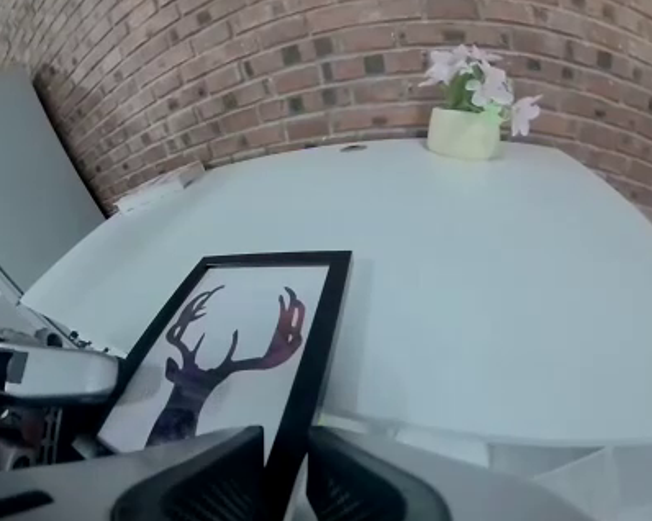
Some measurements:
Operator: Which is the closer of the two, the point at 516,323 or the point at 400,394? Answer in JSON.
Robot: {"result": "point at 400,394"}
Operator: farther from camera: the point at 351,226 or the point at 100,248? Answer in JSON.
Robot: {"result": "point at 100,248"}
Operator: What's the distance from my viewpoint to the point at 359,331? Use cm. Answer in JSON.
Robot: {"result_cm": 16.0}
